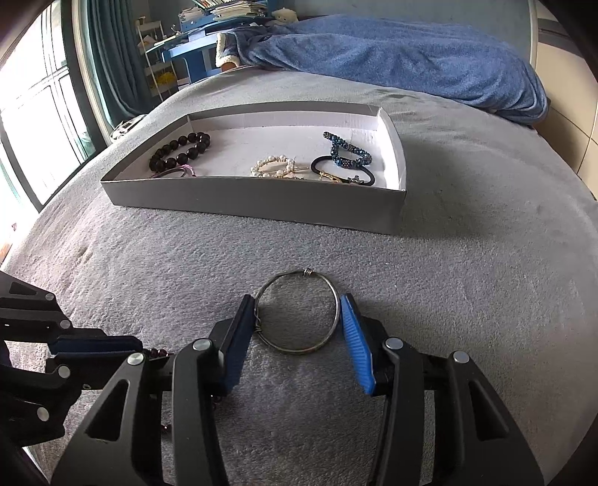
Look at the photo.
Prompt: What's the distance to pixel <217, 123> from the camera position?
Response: 299 millimeters

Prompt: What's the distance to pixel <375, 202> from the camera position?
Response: 131 millimeters

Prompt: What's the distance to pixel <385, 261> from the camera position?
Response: 137 millimeters

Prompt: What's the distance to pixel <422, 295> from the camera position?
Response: 119 millimeters

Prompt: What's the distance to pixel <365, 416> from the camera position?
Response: 81 millimeters

